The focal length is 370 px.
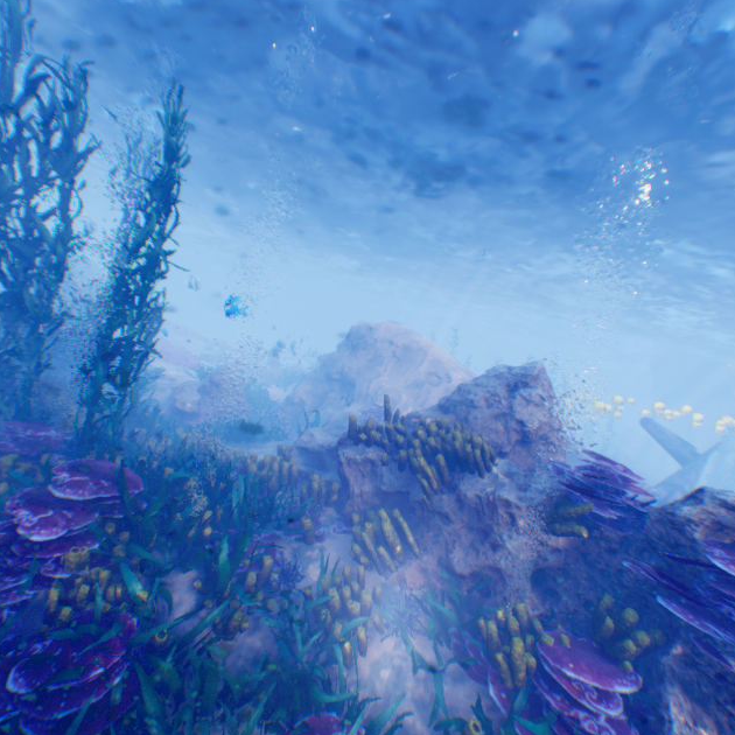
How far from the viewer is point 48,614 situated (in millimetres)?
3985

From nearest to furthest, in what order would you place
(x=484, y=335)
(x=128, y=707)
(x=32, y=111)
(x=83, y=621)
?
(x=128, y=707) < (x=83, y=621) < (x=32, y=111) < (x=484, y=335)

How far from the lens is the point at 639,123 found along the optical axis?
36.4ft

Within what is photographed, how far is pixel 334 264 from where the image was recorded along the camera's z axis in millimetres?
43644

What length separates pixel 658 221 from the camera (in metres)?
16.0

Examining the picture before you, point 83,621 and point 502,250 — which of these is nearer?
point 83,621

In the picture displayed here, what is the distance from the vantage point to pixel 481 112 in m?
12.5

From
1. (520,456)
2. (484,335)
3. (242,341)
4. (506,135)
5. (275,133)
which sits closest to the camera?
(520,456)

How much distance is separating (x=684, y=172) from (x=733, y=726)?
15358mm

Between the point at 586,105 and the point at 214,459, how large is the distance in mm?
13946

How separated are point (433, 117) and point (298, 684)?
51.9 ft

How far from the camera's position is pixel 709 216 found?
1469cm

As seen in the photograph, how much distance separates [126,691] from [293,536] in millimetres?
2960

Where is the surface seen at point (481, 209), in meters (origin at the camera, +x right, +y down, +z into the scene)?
(5.96, -8.28, 19.50)

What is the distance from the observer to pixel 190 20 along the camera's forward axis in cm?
1195

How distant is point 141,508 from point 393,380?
11820mm

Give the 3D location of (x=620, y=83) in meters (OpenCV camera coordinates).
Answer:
(6.78, -7.63, 9.96)

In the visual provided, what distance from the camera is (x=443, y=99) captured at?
40.5ft

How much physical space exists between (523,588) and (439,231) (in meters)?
22.7

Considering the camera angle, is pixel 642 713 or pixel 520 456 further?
pixel 520 456

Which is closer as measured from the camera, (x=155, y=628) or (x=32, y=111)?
(x=155, y=628)

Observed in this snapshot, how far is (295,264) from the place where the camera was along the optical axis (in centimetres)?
5058

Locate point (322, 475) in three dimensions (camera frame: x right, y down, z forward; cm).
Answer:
(-97, 233, 807)
